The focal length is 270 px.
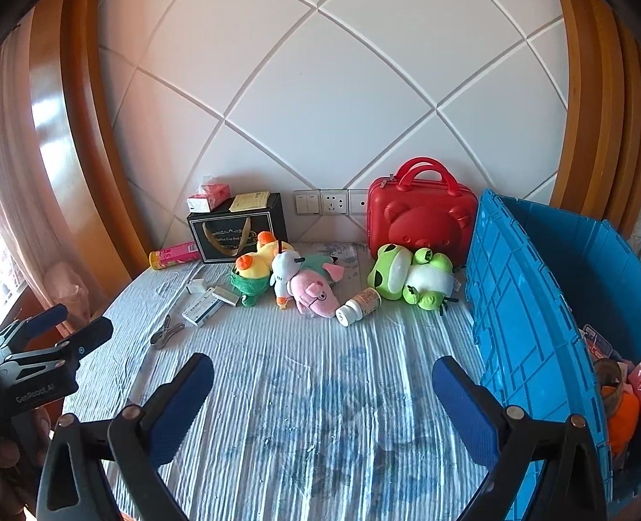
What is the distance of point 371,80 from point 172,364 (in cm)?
86.8

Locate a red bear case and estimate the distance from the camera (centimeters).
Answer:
[420,221], 61.6 centimeters

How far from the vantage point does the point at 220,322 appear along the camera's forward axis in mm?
626

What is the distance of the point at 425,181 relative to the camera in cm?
63.9

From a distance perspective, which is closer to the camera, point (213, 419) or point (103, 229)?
point (213, 419)

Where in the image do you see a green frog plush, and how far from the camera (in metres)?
(412,275), 0.603 metres

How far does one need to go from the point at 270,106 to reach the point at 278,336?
0.61m

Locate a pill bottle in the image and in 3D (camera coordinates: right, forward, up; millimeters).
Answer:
(358, 307), at (84, 576, -103)

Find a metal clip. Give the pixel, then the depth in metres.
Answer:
(166, 331), 0.586 metres

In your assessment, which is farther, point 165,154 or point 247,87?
point 165,154

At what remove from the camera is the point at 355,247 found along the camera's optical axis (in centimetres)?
83.9

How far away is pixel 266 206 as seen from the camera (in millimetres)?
713

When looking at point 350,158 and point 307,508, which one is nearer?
point 307,508

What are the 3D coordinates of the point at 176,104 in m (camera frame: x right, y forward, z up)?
(-0.447, 0.635, 0.500)

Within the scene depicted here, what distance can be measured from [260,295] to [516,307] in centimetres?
58.2

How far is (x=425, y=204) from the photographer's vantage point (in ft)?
1.98

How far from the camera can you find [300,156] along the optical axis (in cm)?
72.9

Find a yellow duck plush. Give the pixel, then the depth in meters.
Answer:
(252,270), 0.644 meters

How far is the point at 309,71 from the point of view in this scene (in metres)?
0.57

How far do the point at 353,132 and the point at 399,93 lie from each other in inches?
6.85

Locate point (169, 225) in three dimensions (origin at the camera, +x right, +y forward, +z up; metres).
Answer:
(-0.598, 0.922, 0.148)

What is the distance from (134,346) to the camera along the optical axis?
1.859 ft

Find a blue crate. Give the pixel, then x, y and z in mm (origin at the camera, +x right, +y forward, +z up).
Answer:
(532, 316), at (261, 242, -62)
